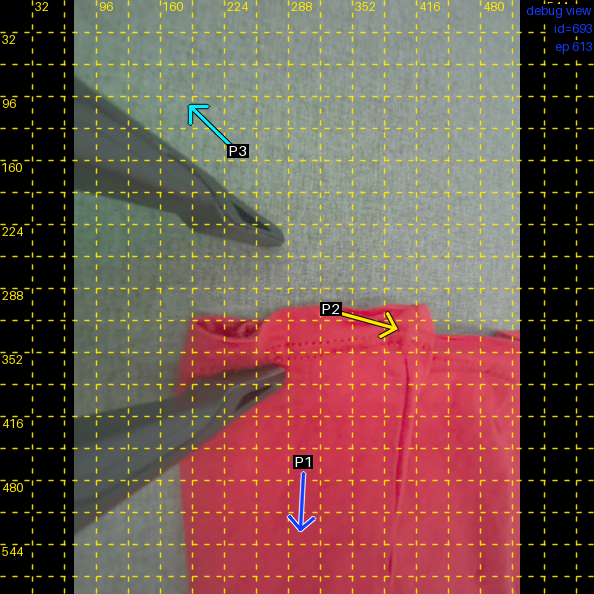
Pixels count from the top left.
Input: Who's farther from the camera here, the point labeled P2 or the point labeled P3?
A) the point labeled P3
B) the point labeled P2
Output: B
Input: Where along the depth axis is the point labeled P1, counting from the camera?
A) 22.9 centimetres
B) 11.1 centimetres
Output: B
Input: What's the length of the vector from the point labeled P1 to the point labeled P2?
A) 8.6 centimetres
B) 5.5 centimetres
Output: A
